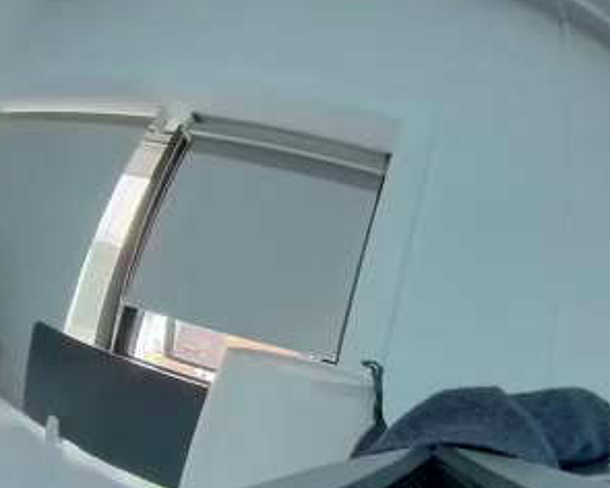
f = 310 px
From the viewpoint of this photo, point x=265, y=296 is 95.0 cm away.
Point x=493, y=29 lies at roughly 98.7 cm from the camera.
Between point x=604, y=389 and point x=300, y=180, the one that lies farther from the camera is point x=300, y=180.
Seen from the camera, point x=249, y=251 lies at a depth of 100.7 cm.
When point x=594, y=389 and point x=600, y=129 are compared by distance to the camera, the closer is point x=594, y=389.
